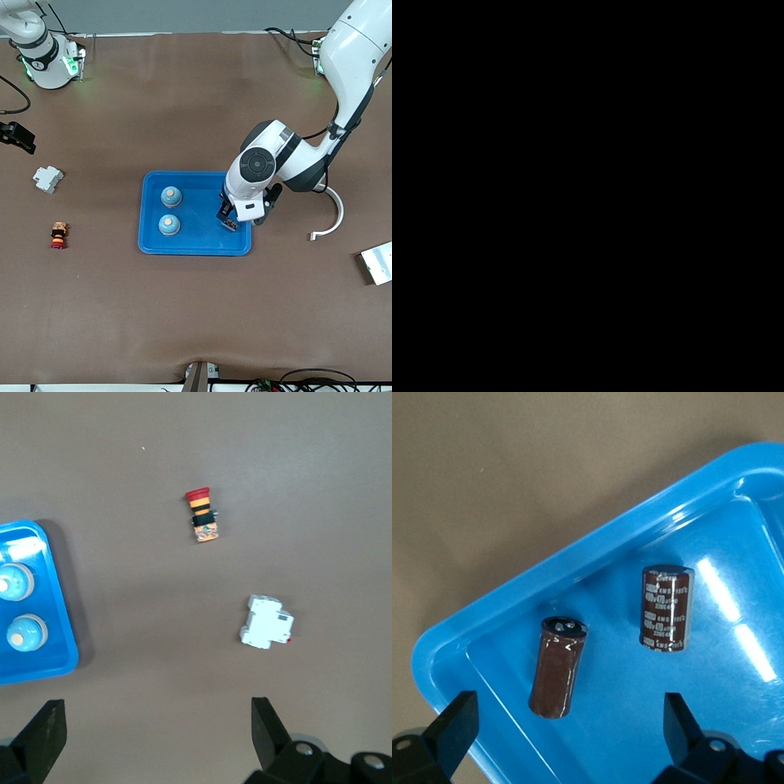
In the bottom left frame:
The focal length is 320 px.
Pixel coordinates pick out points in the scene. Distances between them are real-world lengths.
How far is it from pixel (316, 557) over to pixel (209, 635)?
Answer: Around 212 millimetres.
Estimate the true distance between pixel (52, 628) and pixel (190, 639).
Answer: Around 243 millimetres.
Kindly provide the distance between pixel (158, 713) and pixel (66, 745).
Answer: Around 196 millimetres.
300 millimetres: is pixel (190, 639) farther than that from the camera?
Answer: Yes.
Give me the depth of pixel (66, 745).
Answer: Around 586 millimetres.
